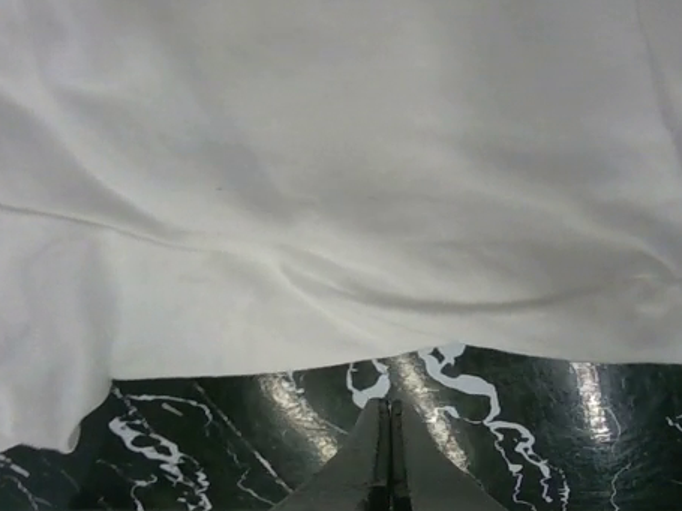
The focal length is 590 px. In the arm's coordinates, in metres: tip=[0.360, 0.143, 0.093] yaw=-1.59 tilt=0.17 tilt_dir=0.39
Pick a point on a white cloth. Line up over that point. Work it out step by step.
White cloth: pixel (197, 174)
Where the gripper would land: (405, 266)
Gap right in the image ≈ -0.067 m
Gap up in the image ≈ 0.031 m
Image right, in the arm's axes = (cos(yaw), sin(yaw)) = (cos(-1.59), sin(-1.59)) = (-0.019, -1.000)
Image up, in the arm's axes = (-sin(yaw), cos(yaw)) = (1.000, -0.019)
Move = gap right · image right + gap up · image up = -0.067 · (-0.019, -1.000) + 0.031 · (1.000, -0.019) = (0.032, 0.066) m
Goal = tip + move = (0.360, 0.143) + (0.032, 0.066) = (0.392, 0.209) m
Distance to move = √(0.032² + 0.066²) = 0.073 m
Already lined up (within 0.02 m)? 0.073 ≥ 0.02, so no
